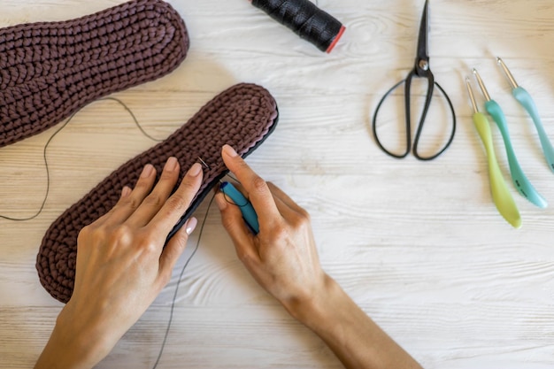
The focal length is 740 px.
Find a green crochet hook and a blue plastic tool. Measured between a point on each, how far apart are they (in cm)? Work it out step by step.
Green crochet hook: pixel (494, 168), depth ≈ 72.1 cm
Blue plastic tool: pixel (511, 154), depth ≈ 72.2 cm
Gap in the image plane ≈ 2.2 cm
Depth gap = 72.2 - 72.1 = 0.1 cm
Total distance = √(gap in the image plane² + depth gap²) = √(2.2² + 0.1²) = 2.2 cm
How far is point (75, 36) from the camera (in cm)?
71.8
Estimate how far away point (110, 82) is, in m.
0.722
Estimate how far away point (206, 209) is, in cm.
72.6
